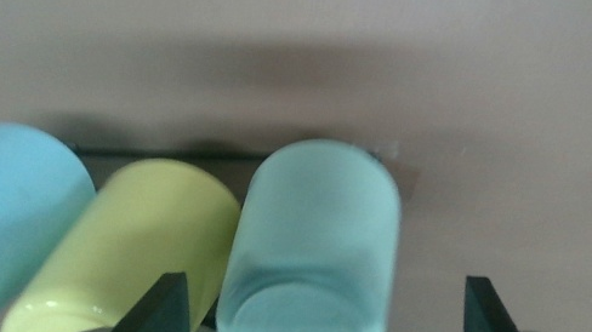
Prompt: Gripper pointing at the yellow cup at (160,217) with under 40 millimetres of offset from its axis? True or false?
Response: false

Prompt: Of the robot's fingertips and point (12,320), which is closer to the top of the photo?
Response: the robot's fingertips

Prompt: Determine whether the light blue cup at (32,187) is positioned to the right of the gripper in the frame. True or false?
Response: false

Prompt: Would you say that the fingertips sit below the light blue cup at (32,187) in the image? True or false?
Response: true

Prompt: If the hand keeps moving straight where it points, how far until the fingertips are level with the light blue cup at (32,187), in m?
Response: 0.045

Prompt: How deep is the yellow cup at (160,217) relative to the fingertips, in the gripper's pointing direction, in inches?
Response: 1.4

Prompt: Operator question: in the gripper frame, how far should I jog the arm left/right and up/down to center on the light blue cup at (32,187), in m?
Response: left by 0.134, then up by 0.023

